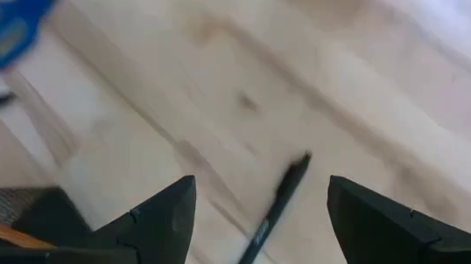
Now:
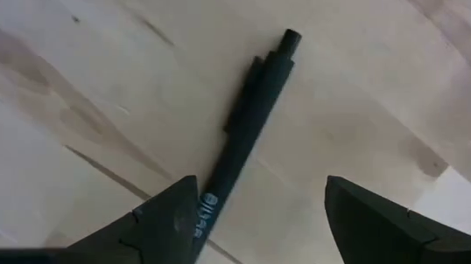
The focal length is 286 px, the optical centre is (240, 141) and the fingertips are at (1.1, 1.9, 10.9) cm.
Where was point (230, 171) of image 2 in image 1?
[277, 210]
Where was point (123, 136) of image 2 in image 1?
[231, 191]
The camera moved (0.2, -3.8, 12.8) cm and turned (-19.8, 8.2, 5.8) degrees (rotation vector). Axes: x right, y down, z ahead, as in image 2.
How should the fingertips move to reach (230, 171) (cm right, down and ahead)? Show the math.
In image 1: (277, 210)
Lens distortion: small
Without the rotation = (277, 210) rotated by (19.8, -8.2, -5.8) degrees = (237, 108)
Parallax in y = 108 - 171 = -63 px
Pixels from centre = 108 - 141 = -33 px
Depth = (focal length * move down - pixels from centre * move ahead) / parallax = (286 * (-3.8) - (-33) * 12.8) / (-63) = (-1086.8 - (-422.4)) / (-63) = -664.4 / (-63) = 10.5 cm
Right of the camera = (x - centre x) * depth / focal length = (230 - 240) * 10.5 / 286 = -0.4 cm
Down from the camera = (y - centre y) * depth / focal length = (171 - 141) * 10.5 / 286 = 1.1 cm
Offset = (right, down, depth) - fingertips = (-0.4, 1.1, 10.5) - (1.1, 1.9, 10.9) = (-1.5, -0.8, -0.4) cm
Between the fingers? yes
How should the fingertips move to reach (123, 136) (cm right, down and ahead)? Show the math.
In image 1: (231, 191)
Lens distortion: small
Without the rotation = (231, 191) rotated by (19.8, -8.2, -5.8) degrees = (189, 94)
Parallax in x = 189 - 123 = 66 px
Pixels from centre = 189 - 240 = -51 px
Depth = (focal length * move right - pixels from centre * move ahead) / parallax = (286 * 0.2 - (-51) * 12.8) / 66 = (57.2 - (-652.8)) / 66 = 710 / 66 = 10.8 cm
Right of the camera = (x - centre x) * depth / focal length = (123 - 240) * 10.8 / 286 = -4.4 cm
Down from the camera = (y - centre y) * depth / focal length = (136 - 141) * 10.8 / 286 = -0.2 cm
Offset = (right, down, depth) - fingertips = (-4.4, -0.2, 10.8) - (1.1, 1.9, 10.9) = (-5.5, -2.1, -0.1) cm
Between the fingers? no
